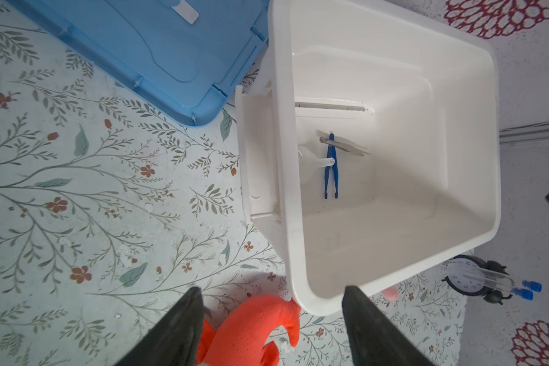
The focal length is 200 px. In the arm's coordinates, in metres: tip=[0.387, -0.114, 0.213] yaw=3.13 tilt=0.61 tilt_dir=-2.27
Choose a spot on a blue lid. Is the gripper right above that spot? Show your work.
Blue lid: at (184, 63)
Spot straight below the gripper: (211, 220)
Offset right in the picture ≈ -0.033 m
Offset up in the picture ≈ 0.194 m
Picture right, in the arm's axes = (cos(yaw), sin(yaw)) = (cos(3.13), sin(3.13)) = (-1.000, 0.012)
Picture up, in the arm's axes = (-sin(yaw), cos(yaw)) = (-0.012, -1.000)
Move = offset right × picture right + offset up × picture up = -0.033 × (-1.000, 0.012) + 0.194 × (-0.012, -1.000) = (0.031, -0.194) m
Goal = tip + move = (0.387, -0.114) + (0.031, -0.194) = (0.418, -0.308) m
Length of the move = √(0.031² + (-0.194)²) = 0.196 m
Lined up (within 0.02 m)? 0.196 ≥ 0.02, so no
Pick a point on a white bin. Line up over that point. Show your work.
White bin: at (352, 52)
Spot straight below the gripper: (211, 220)
Offset right in the picture ≈ 0.146 m
Offset up in the picture ≈ 0.191 m
Picture right, in the arm's axes = (cos(yaw), sin(yaw)) = (cos(3.13), sin(3.13)) = (-1.000, 0.012)
Picture up, in the arm's axes = (-sin(yaw), cos(yaw)) = (-0.012, -1.000)
Move = offset right × picture right + offset up × picture up = 0.146 × (-1.000, 0.012) + 0.191 × (-0.012, -1.000) = (-0.148, -0.189) m
Goal = tip + move = (0.387, -0.114) + (-0.148, -0.189) = (0.239, -0.303) m
Length of the move = √((-0.148)² + (-0.189)²) = 0.240 m
Lined up to begin with (within 0.02 m)? 0.240 ≥ 0.02, so no
